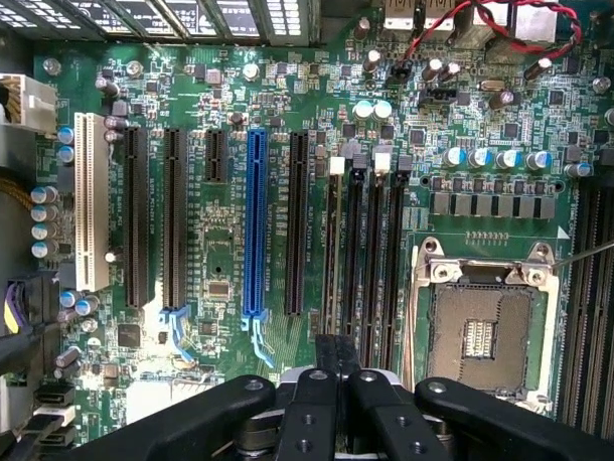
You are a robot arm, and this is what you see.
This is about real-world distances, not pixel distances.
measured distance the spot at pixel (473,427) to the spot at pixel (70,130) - 20.4 cm
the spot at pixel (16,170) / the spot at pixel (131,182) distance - 5.7 cm
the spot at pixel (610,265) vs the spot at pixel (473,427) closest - the spot at pixel (473,427)
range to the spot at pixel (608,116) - 19.2 cm
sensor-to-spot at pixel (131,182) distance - 18.9 cm
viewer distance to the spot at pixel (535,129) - 19.3 cm
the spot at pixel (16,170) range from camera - 18.9 cm
